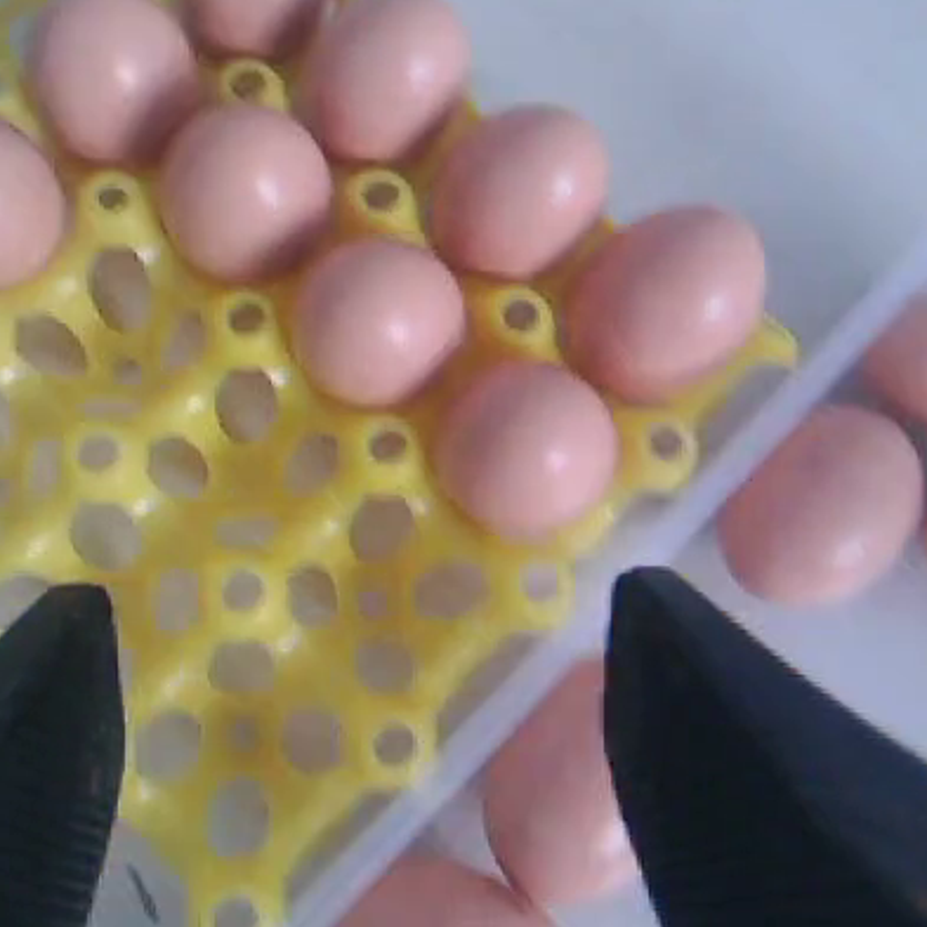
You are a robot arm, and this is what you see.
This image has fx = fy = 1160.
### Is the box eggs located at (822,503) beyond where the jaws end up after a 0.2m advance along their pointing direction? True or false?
False.

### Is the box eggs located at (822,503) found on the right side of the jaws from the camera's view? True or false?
True.

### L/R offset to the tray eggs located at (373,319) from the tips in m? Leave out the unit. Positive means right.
0.007

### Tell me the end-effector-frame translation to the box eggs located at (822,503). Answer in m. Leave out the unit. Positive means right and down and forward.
(0.114, 0.061, 0.145)

